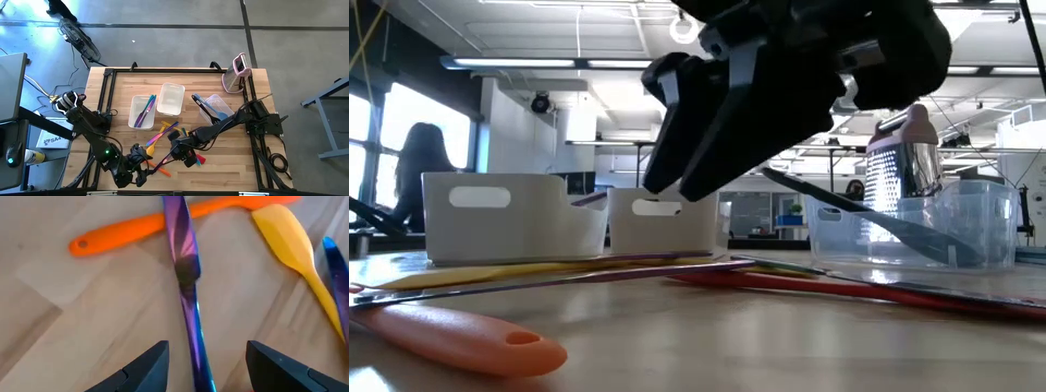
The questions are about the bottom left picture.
Operator question: how far should I jog the arm left/right and up/down to center on the yellow spatula @ column 296, row 241 (centimetres)? Answer in a sentence.
=> In the wrist camera view, aligning the jaws with the yellow spatula @ column 296, row 241 takes a move of 8.0 cm right and 4.3 cm up.
Question for the scene: gripper goes 10 cm ahead in its facing direction — is the iridescent purple utensil @ column 185, row 261 still beyond it? True or false?
=> false
Is the orange spatula @ column 145, row 226 at a distance of less than 20 cm from the tips of the gripper fingers? True or false?
=> true
Need depth of the yellow spatula @ column 296, row 241 from the camera. I need it in centimetres. Answer in a sentence.
=> The yellow spatula @ column 296, row 241 lies at roughly 19.0 cm from the camera.
Estimate the vertical offset, in the end effector's frame, from the end-effector axis to the iridescent purple utensil @ column 185, row 261. I need it in centimetres. Answer in a sentence.
=> To bring the jaws onto the iridescent purple utensil @ column 185, row 261 vertically in the wrist view, the gripper should travel 3.1 cm up.
teleop check: sideways distance from claw to the iridescent purple utensil @ column 185, row 261 (centimetres)? Answer in a sentence.
=> Compared with the fingertips, the iridescent purple utensil @ column 185, row 261 sits off to the side by 1.4 cm left.
